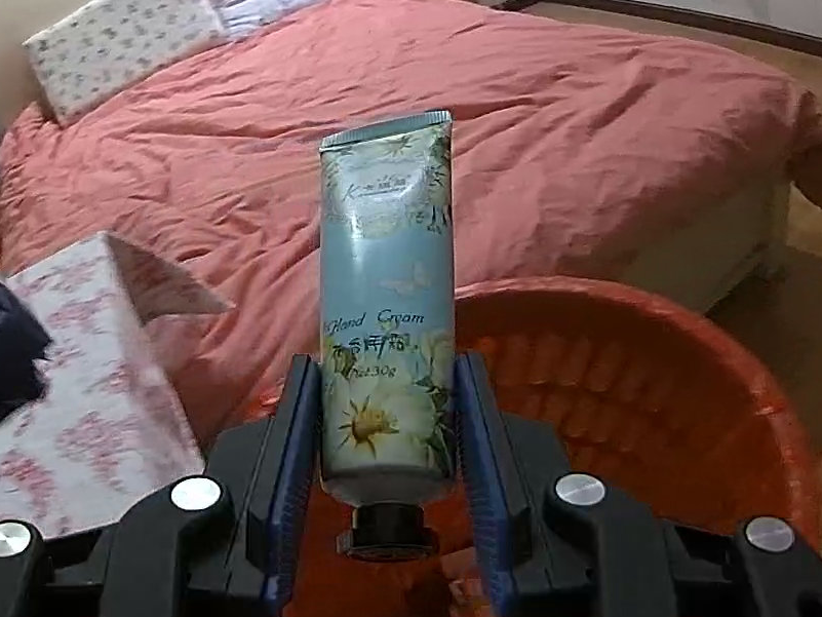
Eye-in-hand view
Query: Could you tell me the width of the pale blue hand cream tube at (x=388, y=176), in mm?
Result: ~25 mm
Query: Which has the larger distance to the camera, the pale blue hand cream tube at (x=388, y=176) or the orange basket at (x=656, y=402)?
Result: The orange basket
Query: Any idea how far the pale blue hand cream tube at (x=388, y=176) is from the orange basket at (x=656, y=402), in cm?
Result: ~26 cm
